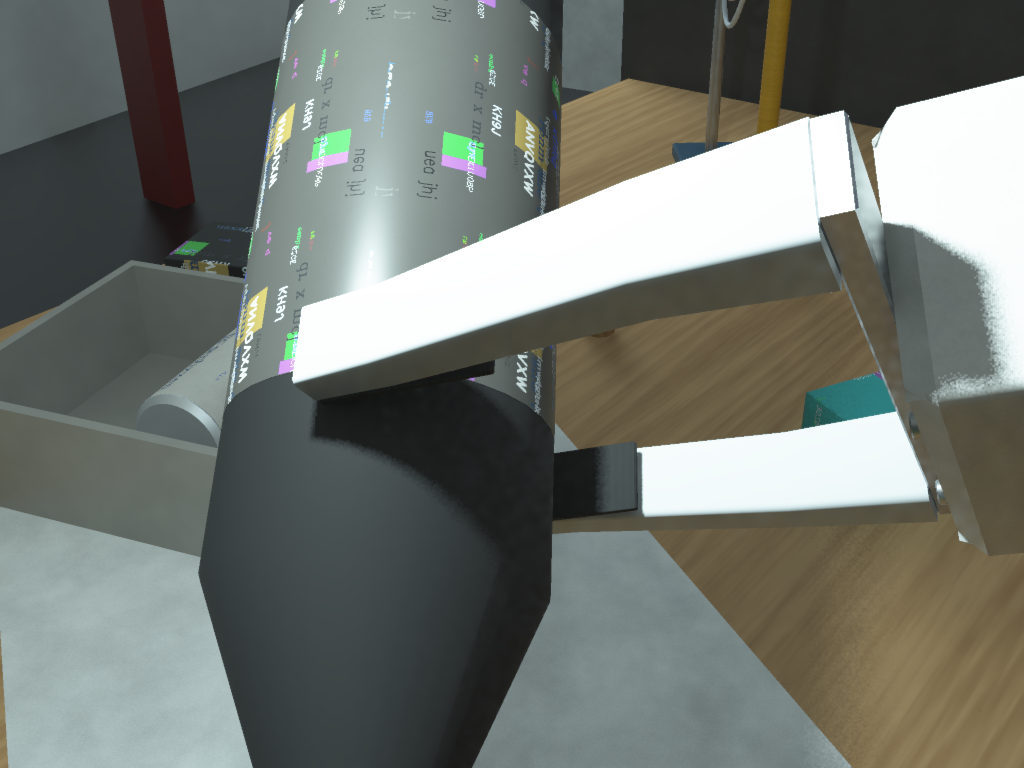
Looking at this photo, what's the depth of the surface at <797, 691>?
~57 cm
I'd like the distance from the camera to the surface at <404, 619>.
~22 cm
How far is the surface at <320, 121> from me, looking through this camera?
~27 cm
Less than 10 cm between the lens and the surface at <390, 176>? Yes or no?
no
